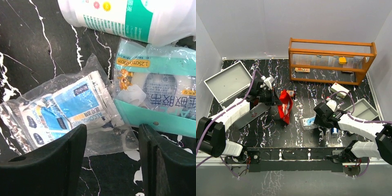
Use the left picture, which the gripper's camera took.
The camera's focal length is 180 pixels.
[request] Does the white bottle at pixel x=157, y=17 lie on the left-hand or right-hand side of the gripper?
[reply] right
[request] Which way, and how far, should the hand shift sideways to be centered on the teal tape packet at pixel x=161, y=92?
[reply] right by 3.8 centimeters
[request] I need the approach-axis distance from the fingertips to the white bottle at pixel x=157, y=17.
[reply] approx. 0.9 centimeters
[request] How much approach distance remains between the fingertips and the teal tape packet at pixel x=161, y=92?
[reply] approx. 0.9 centimeters
